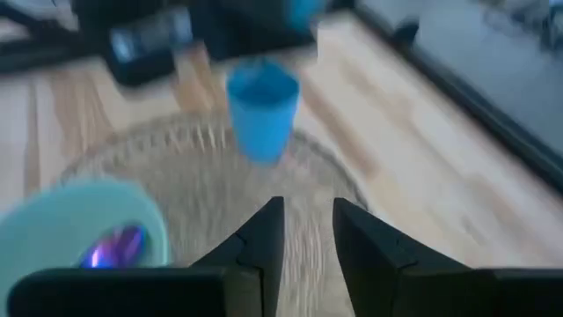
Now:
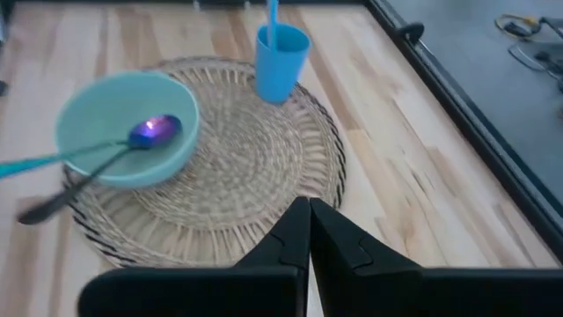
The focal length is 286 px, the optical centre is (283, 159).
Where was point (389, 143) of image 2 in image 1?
[421, 184]
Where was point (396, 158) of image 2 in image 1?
[436, 204]
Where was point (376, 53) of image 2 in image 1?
[373, 64]
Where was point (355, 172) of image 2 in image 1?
hidden
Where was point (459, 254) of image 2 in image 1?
out of view
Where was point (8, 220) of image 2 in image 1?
out of view
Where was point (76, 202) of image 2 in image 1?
out of view
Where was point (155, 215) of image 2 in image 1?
out of view
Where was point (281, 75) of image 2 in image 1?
[270, 132]
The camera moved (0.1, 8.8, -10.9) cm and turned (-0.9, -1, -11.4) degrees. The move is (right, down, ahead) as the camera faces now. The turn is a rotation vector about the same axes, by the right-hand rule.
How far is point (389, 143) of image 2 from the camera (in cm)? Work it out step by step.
Same point in image 1: (421, 184)
Lens distortion: small
Corrected for the turn = (421, 184) rotated by (0.9, 1, 11.4) degrees = (420, 207)
Disparity in y = 207 - 143 = 64 px
Pixels from centre = 207 - 159 = 48 px
Depth = (focal length * move down - pixels from centre * move ahead) / disparity = (286 * 8.8 - 48 * (-10.9)) / 64 = (2516.8 - (-523.2)) / 64 = 3040 / 64 = 47.5 cm
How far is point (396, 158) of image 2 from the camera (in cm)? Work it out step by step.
Same point in image 1: (436, 204)
Lens distortion: small
Corrected for the turn = (436, 204) rotated by (0.9, 1, 11.4) degrees = (430, 230)
Disparity in y = 230 - 158 = 72 px
Pixels from centre = 230 - 159 = 71 px
Depth = (focal length * move down - pixels from centre * move ahead) / disparity = (286 * 8.8 - 71 * (-10.9)) / 72 = (2516.8 - (-773.9)) / 72 = 3290.7 / 72 = 45.7 cm
